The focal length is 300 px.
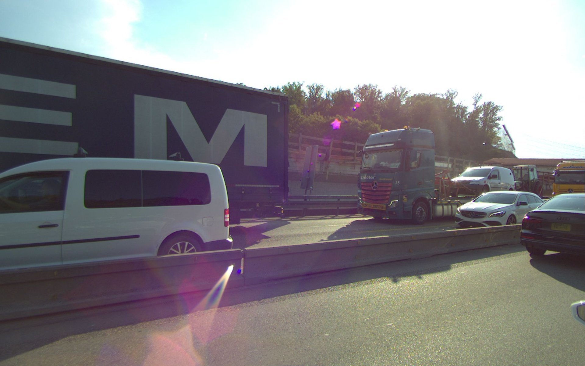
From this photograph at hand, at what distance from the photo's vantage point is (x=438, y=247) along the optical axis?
22.2 ft

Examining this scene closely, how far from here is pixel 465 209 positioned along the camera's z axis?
36.6ft

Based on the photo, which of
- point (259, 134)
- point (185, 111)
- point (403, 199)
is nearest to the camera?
point (185, 111)

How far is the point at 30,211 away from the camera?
3.82 m

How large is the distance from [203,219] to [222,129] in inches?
148

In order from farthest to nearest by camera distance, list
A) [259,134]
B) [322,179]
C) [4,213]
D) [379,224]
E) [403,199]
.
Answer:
[322,179]
[403,199]
[379,224]
[259,134]
[4,213]

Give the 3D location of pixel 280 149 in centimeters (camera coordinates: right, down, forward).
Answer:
(-43, -104, 903)

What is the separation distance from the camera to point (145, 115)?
281 inches

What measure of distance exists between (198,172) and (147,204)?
0.93 metres

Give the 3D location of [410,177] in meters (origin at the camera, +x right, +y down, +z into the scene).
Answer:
(4.59, -0.29, 11.85)

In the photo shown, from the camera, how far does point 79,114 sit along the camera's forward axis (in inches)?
256

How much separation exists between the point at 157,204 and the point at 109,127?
3.41 m

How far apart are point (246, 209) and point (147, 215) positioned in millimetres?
1608

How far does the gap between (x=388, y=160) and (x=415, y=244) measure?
785cm

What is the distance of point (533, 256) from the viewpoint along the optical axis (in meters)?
6.66

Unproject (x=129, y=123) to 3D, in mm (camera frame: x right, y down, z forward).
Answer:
(-3837, -1377, 6982)

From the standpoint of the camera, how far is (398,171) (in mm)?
11578

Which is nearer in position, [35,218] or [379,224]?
[35,218]

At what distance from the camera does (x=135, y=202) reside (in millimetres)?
4444

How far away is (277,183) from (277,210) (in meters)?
0.89

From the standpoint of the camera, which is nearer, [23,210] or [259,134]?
[23,210]

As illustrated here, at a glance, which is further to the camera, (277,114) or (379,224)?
(379,224)

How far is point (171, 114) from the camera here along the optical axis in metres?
7.39
